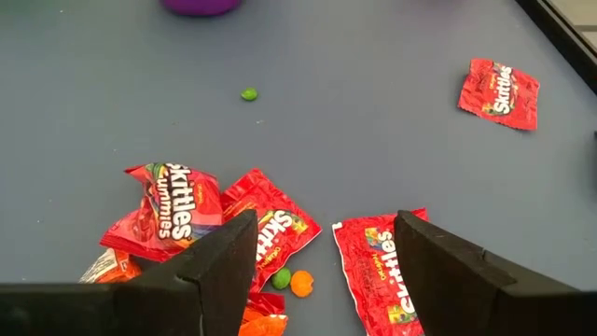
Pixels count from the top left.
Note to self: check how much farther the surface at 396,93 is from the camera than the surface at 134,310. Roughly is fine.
about 0.27 m
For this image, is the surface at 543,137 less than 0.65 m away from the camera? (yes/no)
yes
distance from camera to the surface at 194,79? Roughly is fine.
about 0.30 m
